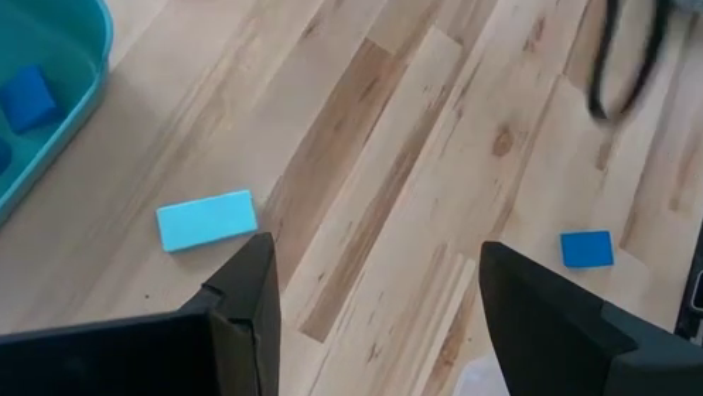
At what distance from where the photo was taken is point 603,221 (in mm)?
431

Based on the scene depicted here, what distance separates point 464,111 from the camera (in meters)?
0.40

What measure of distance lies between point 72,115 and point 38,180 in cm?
6.6

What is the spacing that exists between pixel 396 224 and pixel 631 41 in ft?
1.14

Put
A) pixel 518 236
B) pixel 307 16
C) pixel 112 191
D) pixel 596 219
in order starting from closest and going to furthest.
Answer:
pixel 112 191
pixel 307 16
pixel 518 236
pixel 596 219

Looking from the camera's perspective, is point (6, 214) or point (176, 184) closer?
point (6, 214)

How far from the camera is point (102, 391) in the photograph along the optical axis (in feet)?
0.13

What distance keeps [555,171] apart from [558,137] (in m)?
0.03

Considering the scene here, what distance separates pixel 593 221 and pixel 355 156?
0.24 metres

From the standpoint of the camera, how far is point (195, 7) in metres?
0.34

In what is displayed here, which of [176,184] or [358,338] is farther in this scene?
[358,338]

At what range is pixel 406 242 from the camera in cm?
36.9

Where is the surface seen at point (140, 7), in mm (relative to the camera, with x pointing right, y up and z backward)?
(-151, 137, -332)

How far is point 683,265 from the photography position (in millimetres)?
455

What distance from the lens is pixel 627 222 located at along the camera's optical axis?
0.44 m

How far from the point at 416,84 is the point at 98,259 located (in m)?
0.27

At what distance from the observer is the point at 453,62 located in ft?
1.33

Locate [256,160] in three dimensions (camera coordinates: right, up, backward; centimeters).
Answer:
(-6.9, 2.8, -34.2)

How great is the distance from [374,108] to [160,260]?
197mm

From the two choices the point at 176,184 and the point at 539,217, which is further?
the point at 539,217

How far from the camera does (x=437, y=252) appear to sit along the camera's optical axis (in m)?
0.38

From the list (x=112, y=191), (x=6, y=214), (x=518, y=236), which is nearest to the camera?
(x=6, y=214)

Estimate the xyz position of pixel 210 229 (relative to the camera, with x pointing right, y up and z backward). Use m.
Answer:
(-0.094, -0.021, -0.313)
